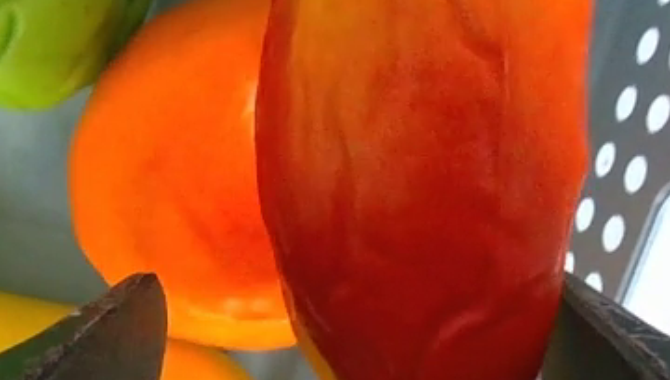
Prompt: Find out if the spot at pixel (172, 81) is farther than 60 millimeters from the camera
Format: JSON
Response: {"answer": true}

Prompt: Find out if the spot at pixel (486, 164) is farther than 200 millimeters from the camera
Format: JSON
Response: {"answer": false}

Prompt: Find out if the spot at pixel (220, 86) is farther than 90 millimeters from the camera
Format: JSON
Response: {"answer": true}

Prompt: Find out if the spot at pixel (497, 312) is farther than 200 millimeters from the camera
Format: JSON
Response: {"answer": false}

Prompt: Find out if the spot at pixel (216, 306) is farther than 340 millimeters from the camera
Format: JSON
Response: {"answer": false}

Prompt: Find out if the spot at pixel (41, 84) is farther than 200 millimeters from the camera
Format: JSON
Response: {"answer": false}

